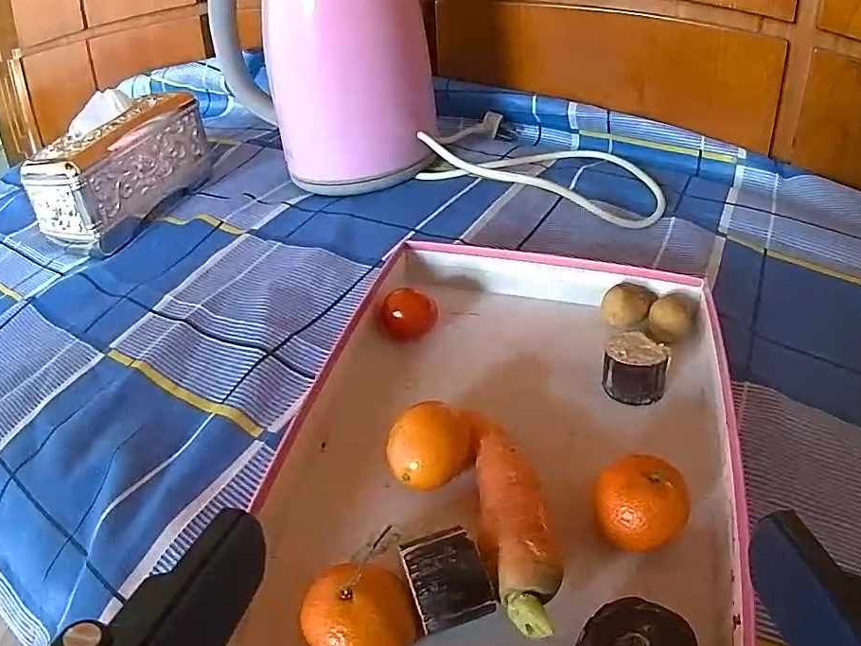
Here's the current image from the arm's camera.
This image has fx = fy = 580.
1. Discarding the one that sits higher in the picture, which of the tomato located at [407, 311] or the carrot is kept?
the carrot
2. Which of the tomato located at [407, 311] or the carrot has the larger y coordinate if y increases downward in the image?
the carrot
3. Suppose we store range-from-camera for the carrot and the tomato located at [407, 311]. Which gets the minimum of the two ranges, the carrot or the tomato located at [407, 311]?
the carrot
4. If the tomato located at [407, 311] and the carrot swapped places, would the tomato located at [407, 311] end up farther from the camera than it is now?
no
